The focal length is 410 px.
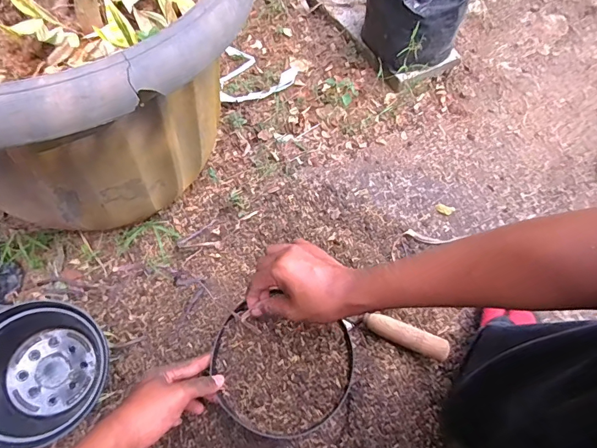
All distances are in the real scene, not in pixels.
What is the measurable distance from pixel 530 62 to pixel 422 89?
1.154ft

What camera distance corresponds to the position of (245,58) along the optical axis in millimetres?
1081

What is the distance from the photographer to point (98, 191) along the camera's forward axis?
23.77 inches

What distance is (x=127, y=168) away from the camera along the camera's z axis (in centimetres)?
59.3

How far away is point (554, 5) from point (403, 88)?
2.284ft

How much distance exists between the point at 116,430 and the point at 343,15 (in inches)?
44.41

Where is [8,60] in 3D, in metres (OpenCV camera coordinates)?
(-0.393, -0.222, 0.535)

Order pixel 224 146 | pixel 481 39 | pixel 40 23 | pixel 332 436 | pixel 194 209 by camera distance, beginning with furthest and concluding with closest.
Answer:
1. pixel 481 39
2. pixel 224 146
3. pixel 194 209
4. pixel 332 436
5. pixel 40 23

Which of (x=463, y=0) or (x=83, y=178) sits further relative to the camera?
(x=463, y=0)

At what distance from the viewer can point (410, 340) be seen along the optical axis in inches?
26.07

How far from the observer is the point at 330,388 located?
0.518 m

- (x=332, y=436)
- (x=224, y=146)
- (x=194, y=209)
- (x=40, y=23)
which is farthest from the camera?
(x=224, y=146)

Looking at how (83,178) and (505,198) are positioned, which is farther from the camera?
(505,198)

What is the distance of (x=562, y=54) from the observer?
114.4 centimetres

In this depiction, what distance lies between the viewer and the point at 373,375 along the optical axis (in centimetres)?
62.2

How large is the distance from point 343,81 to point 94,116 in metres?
0.719

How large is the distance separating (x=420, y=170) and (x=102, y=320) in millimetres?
708

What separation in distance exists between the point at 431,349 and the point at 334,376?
0.670 feet

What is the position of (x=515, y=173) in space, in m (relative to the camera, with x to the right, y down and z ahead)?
(0.488, -0.118, 0.936)

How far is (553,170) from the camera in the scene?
94.6 cm

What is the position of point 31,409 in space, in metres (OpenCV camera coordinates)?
(-0.396, 0.272, 0.630)

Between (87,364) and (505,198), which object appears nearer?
(87,364)

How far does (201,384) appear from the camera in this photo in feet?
1.596
